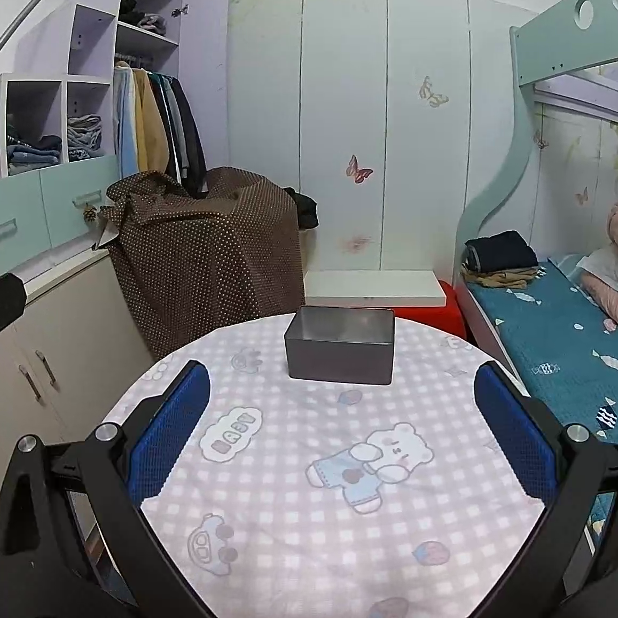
Q1. Report the point-to-point distance between the round table located at (287, 485) and the grey box located at (339, 353). [inches] No need to be exact.
A1. 7

Q2. Width of the grey box located at (339, 353) please. [inches] No need to be exact.
A2. 5

Q3. Which is further into the scene, the round table located at (287, 485) or the grey box located at (339, 353)?
A3. grey box

